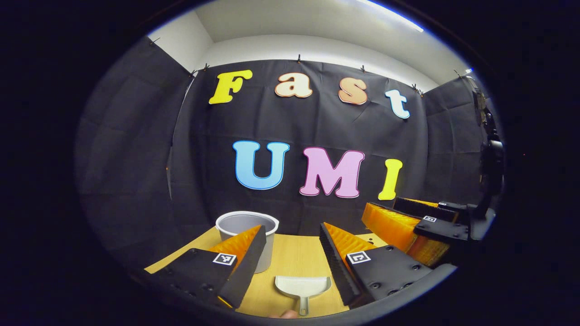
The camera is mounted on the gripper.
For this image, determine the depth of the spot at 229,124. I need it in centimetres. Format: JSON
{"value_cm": 66.5}
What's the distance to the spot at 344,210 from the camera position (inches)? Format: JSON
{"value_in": 24.0}
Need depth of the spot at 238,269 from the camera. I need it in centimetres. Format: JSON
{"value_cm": 6.1}
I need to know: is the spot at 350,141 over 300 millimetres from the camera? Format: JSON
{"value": true}
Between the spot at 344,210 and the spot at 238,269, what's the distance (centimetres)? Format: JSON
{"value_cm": 64.1}
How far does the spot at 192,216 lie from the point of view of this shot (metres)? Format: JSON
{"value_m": 0.660}
